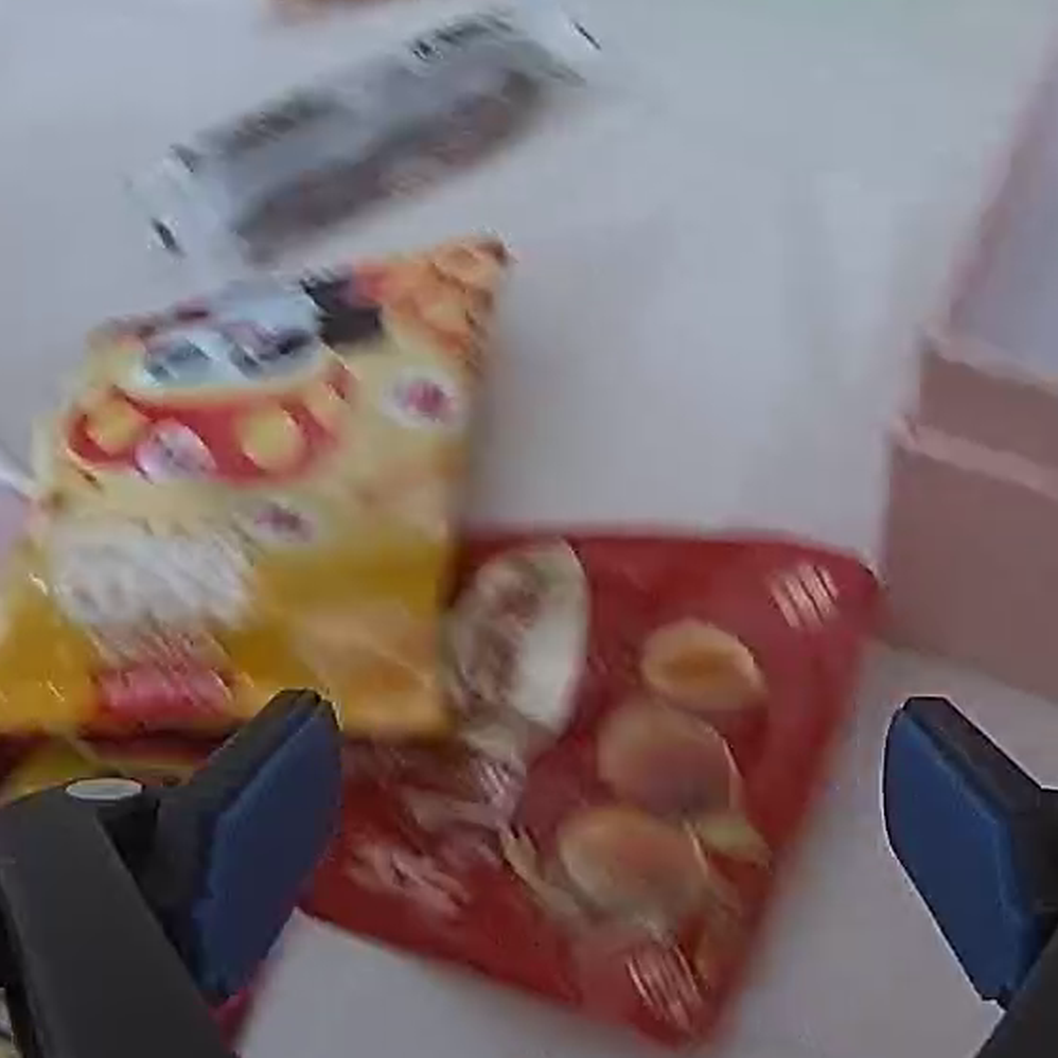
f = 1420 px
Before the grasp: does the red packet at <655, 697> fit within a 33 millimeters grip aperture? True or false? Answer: False.
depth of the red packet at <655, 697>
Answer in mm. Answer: About 195 millimeters.
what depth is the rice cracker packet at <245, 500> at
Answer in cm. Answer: About 21.3 centimeters.
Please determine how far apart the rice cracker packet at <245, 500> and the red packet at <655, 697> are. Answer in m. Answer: About 0.070 meters.
